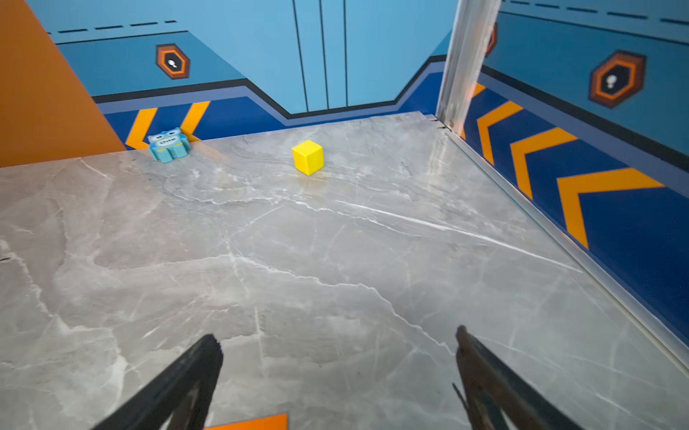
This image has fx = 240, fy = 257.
(1) Given that the small yellow cube @ x=307, y=153 won't move, must the little blue toy go left or right to reach it?
1: right
2: left
Solution: 1
(2) Does the small yellow cube @ x=307, y=153 span more than 20 mm in width?
1: Yes
2: No
Solution: 1
